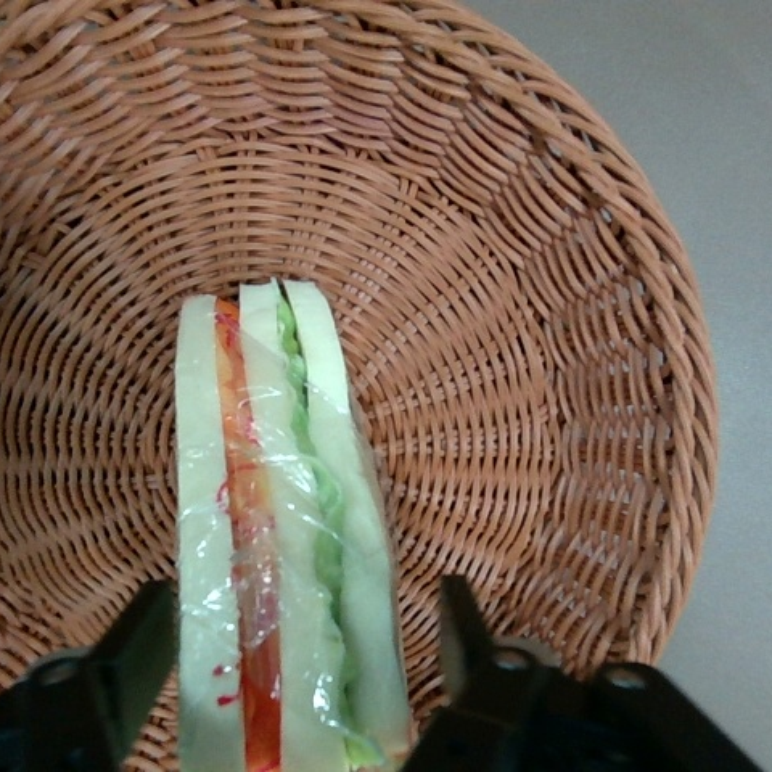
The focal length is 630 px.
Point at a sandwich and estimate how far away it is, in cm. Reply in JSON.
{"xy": [291, 668], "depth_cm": 13.0}
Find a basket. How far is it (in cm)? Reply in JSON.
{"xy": [84, 164], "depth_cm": 20.6}
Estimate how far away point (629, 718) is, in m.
0.096
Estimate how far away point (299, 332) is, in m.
0.183
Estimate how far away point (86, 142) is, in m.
0.200
